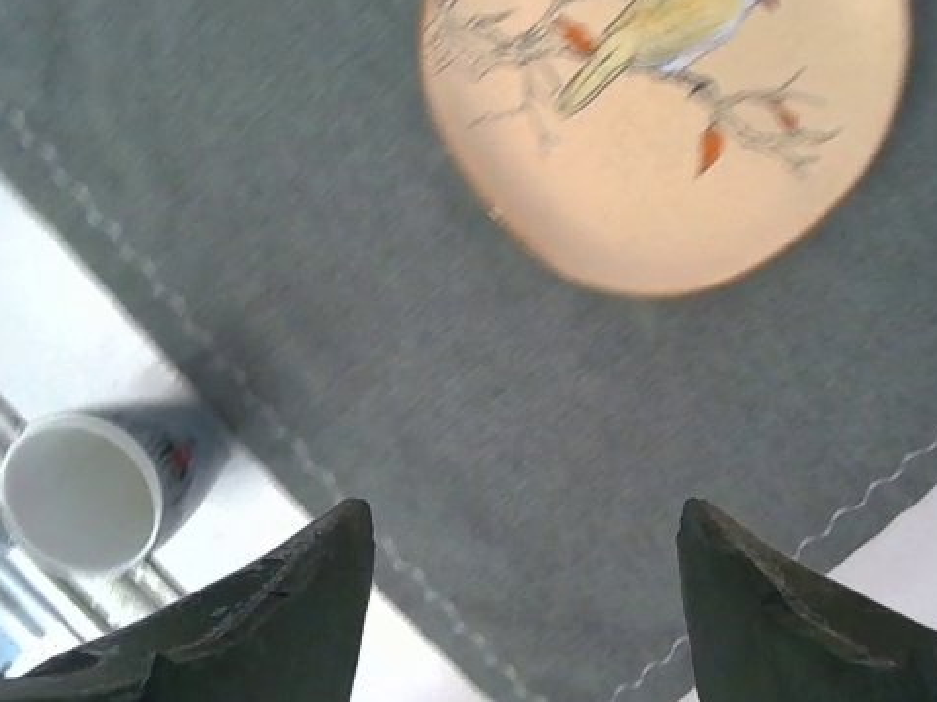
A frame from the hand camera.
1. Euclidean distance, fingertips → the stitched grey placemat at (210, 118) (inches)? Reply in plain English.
Straight-line range from the fingertips to the stitched grey placemat at (210, 118): 12 inches.
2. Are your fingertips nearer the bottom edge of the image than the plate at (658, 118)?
Yes.
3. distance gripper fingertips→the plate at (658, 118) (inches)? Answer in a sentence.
Distance from the claw tips to the plate at (658, 118) is estimated at 10 inches.
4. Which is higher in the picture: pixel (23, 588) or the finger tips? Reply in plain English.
In the picture, the finger tips appear higher than pixel (23, 588).
